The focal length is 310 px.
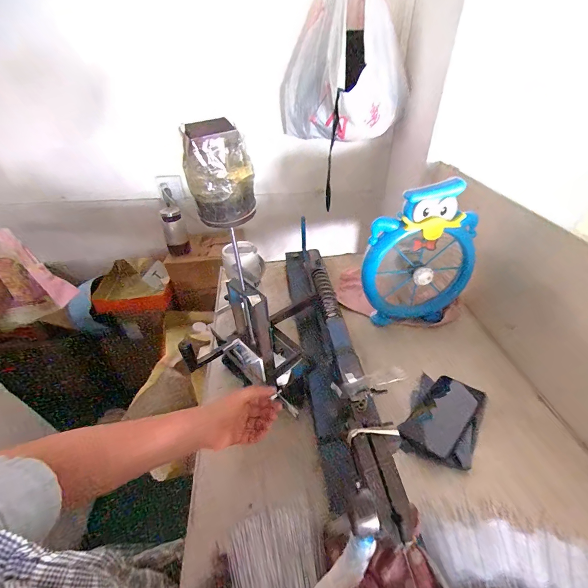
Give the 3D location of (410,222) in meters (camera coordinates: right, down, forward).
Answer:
(0.218, -0.134, 0.574)

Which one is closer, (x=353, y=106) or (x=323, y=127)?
(x=353, y=106)

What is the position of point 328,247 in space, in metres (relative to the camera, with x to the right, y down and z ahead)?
(0.164, -0.222, 1.455)

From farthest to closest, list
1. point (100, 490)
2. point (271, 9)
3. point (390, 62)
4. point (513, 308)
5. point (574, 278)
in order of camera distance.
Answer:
point (390, 62)
point (271, 9)
point (513, 308)
point (574, 278)
point (100, 490)

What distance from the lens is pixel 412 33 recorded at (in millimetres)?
864

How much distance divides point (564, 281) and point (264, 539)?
62.6cm

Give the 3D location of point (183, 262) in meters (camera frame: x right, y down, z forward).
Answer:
(-0.422, -0.122, 1.167)

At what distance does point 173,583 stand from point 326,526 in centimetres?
20.4

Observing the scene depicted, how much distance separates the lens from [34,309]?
89.4cm

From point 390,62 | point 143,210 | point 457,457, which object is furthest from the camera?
point 143,210

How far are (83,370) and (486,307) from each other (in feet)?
4.329

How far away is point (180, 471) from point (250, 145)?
2.971 ft

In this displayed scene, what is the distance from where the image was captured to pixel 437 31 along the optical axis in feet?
2.827

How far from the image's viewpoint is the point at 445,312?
2.230ft

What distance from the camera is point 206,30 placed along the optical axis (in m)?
0.488

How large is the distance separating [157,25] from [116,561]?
1.901ft

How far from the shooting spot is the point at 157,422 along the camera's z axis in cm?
39.7

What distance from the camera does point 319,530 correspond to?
401 mm

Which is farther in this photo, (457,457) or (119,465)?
(457,457)

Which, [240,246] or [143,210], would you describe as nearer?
[240,246]

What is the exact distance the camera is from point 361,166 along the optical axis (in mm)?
1151

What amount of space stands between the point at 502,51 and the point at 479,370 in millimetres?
769

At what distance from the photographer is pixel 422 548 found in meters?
0.337
